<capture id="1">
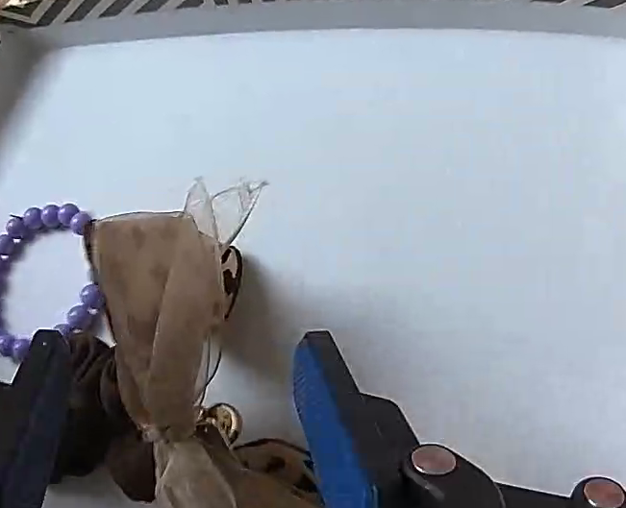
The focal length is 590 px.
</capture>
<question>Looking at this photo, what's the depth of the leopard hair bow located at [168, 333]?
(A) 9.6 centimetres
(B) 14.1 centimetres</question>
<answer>(B)</answer>
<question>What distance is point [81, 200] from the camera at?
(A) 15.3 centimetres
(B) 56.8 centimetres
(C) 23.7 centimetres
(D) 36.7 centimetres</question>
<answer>(C)</answer>
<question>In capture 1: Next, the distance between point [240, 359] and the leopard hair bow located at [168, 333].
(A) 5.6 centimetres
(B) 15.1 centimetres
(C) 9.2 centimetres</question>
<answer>(A)</answer>
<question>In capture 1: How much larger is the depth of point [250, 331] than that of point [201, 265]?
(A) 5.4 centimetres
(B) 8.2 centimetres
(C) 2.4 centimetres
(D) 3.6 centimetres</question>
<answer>(A)</answer>
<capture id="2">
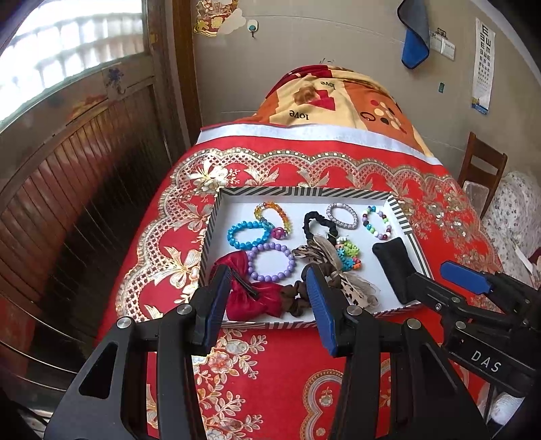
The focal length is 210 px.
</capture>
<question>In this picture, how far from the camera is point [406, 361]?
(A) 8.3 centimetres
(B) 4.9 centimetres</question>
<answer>(B)</answer>
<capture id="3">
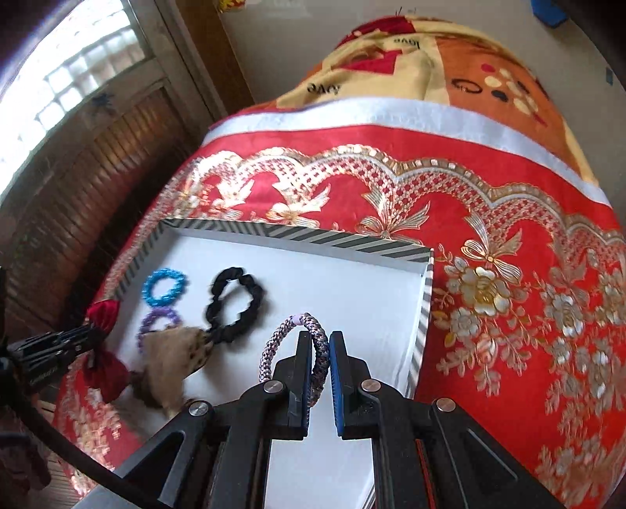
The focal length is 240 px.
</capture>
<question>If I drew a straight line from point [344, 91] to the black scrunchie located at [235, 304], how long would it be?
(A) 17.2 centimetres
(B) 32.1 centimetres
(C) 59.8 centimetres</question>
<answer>(B)</answer>
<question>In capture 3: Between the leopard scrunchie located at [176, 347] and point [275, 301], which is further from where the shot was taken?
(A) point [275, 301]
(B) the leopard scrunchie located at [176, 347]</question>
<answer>(A)</answer>
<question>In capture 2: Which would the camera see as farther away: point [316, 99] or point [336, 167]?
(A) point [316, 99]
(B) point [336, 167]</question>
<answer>(A)</answer>
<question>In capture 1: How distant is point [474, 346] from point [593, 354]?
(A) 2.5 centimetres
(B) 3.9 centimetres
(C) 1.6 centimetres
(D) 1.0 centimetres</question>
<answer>(B)</answer>
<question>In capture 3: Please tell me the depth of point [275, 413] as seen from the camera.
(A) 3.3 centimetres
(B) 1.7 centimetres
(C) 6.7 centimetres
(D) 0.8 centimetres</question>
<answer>(C)</answer>
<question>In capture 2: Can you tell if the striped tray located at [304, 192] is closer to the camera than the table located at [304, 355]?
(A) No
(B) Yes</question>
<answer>(A)</answer>
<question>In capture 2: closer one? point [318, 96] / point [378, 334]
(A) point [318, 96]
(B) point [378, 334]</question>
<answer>(B)</answer>
